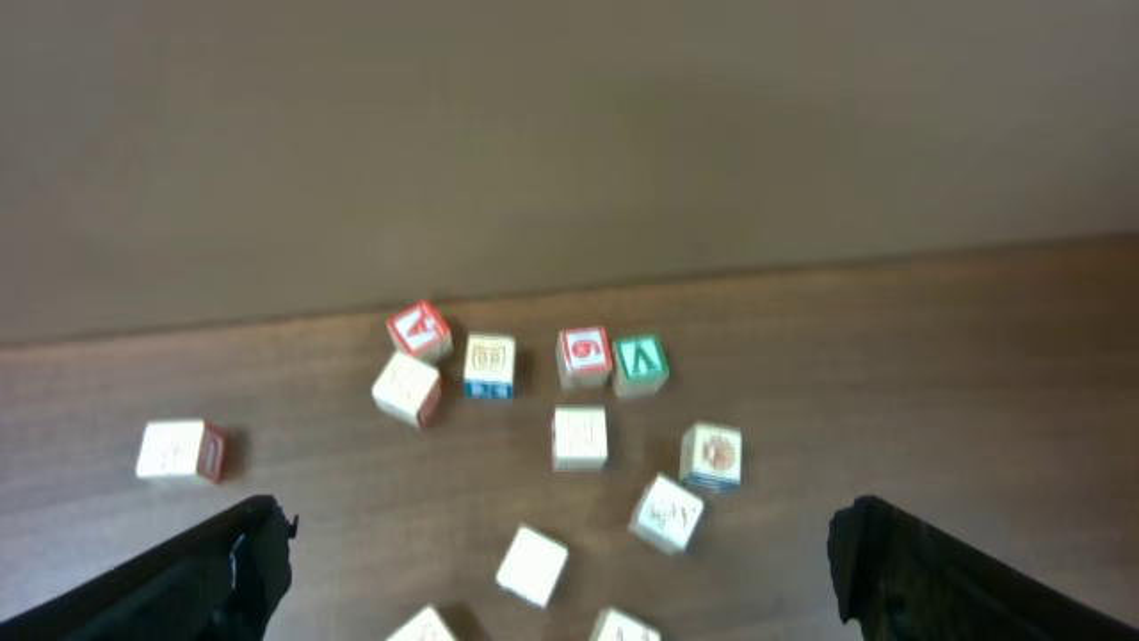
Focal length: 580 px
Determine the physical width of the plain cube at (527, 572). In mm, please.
Probably around 29 millimeters.
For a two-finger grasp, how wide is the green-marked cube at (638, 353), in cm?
It's about 3.2 centimeters across.
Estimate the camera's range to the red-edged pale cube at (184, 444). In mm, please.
That's 316 millimeters.
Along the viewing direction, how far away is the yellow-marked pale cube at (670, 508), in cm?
32.8 centimeters.
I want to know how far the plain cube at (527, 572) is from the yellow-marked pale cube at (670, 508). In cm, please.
Roughly 8.7 centimeters in a straight line.
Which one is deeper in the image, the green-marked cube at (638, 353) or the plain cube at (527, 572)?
The green-marked cube.
